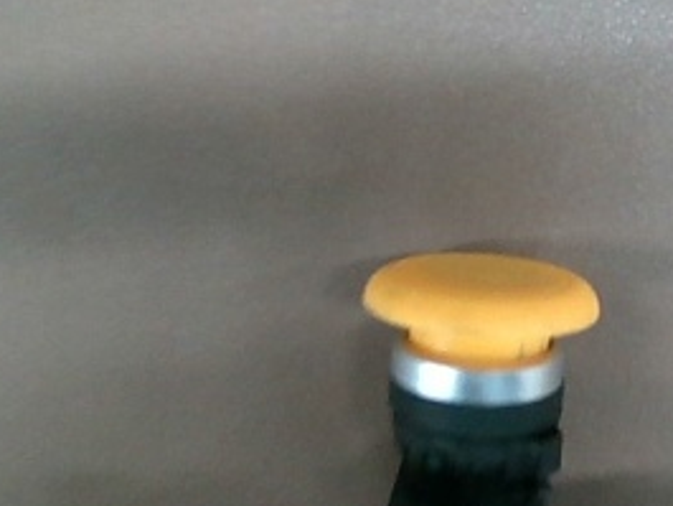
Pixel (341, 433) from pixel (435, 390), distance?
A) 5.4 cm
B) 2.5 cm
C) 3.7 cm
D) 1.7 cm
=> C
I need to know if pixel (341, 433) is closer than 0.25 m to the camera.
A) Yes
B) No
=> A
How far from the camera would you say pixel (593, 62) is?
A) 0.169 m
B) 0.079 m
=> A
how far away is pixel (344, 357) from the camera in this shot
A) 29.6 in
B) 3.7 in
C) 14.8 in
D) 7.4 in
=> D
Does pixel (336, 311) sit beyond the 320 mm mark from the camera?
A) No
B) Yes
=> A
